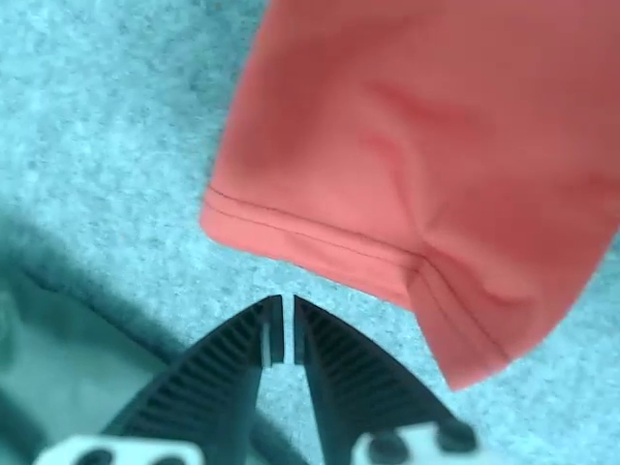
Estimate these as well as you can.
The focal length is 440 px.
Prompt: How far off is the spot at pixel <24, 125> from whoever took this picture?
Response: I'd estimate 0.192 m.

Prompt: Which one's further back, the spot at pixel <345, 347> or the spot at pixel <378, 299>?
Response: The more distant is the spot at pixel <378, 299>.

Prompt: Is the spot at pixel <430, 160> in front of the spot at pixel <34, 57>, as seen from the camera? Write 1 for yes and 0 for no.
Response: 1

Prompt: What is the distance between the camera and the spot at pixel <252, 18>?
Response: Somewhere near 0.164 m.

